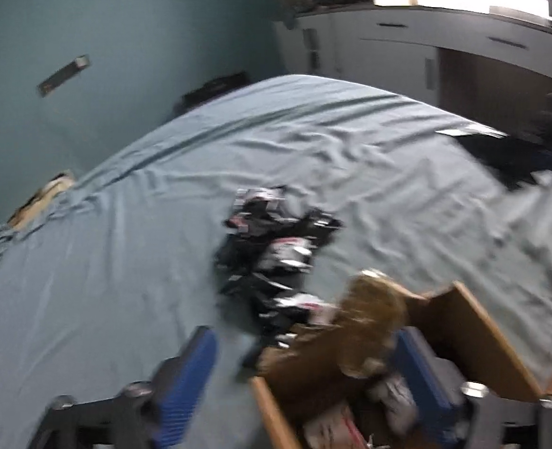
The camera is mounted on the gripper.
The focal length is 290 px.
- depth check: the surface at (440, 96) beyond the surface at (392, 89)?
1) Yes
2) No
- 2) No
- What is the distance between the camera and the surface at (544, 286)?
1) 10.6 centimeters
2) 15.3 centimeters
3) 22.1 centimeters
- 3) 22.1 centimeters
- How much distance separates the camera from the surface at (315, 139)?
1) 55.9 centimeters
2) 37.9 centimeters
3) 82.4 centimeters
4) 121.4 centimeters
- 1) 55.9 centimeters
- Identify whichever of the surface at (240, 159) and the surface at (539, 326) lies farther from the camera.
1) the surface at (539, 326)
2) the surface at (240, 159)
- 2) the surface at (240, 159)
